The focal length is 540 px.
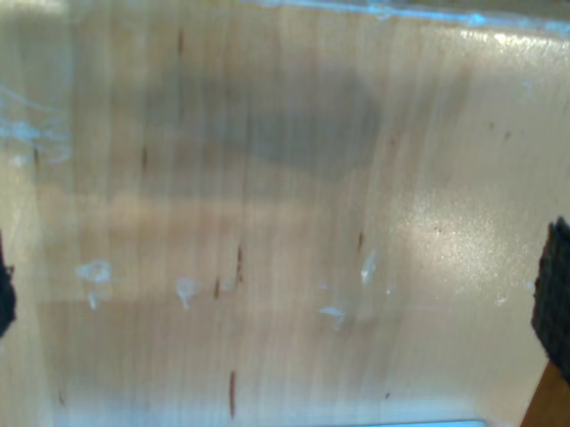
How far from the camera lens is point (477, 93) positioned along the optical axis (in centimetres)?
11.8

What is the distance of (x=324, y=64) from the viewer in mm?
109

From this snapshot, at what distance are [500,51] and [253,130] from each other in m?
0.054

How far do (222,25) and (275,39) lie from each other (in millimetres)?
10

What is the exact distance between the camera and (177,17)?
10.1cm

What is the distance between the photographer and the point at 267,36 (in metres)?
0.105

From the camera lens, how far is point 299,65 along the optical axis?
10.9cm

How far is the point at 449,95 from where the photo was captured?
0.117m

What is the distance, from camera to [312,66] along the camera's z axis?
0.109 meters

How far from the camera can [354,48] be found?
109 mm

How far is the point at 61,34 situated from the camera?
99 mm

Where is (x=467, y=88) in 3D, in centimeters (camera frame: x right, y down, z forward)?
(3.8, -2.6, 11.7)

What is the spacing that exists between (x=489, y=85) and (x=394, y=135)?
0.074 feet

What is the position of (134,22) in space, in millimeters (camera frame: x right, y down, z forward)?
(-29, -35, 100)

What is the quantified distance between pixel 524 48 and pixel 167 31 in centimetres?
7.3

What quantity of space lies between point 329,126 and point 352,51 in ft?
0.053

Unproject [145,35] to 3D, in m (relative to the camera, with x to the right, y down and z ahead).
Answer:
(-0.027, -0.033, 0.102)
